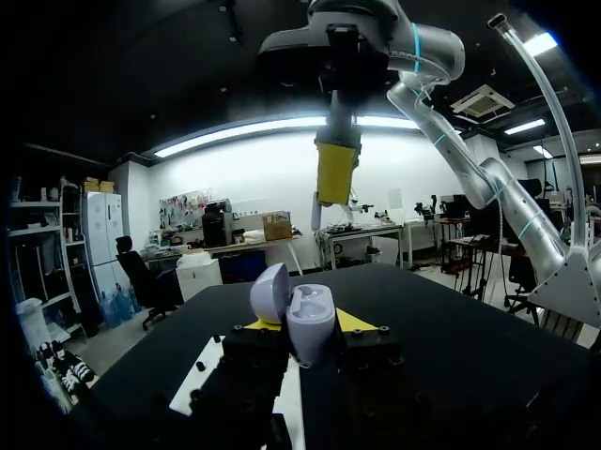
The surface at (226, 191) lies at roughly 2.96 m from the camera.
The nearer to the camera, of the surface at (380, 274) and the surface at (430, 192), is the surface at (380, 274).
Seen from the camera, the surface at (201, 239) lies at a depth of 2.88 m.
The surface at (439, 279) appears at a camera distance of 2.22 m.
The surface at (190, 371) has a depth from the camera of 0.19 m.
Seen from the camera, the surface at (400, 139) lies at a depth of 3.20 m.
